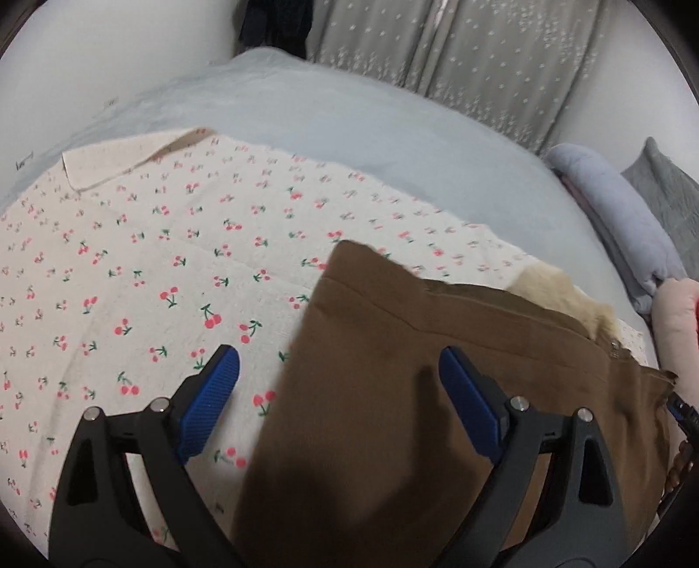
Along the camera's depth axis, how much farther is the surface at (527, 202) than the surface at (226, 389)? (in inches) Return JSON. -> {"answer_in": 12.4}
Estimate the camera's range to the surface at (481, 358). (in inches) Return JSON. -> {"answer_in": 5.7}
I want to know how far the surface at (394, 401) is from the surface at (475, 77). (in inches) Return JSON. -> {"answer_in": 80.3}
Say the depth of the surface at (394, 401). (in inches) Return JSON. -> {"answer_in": 4.8}
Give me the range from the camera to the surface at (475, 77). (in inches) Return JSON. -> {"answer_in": 49.4}
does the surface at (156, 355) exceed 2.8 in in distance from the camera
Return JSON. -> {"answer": true}
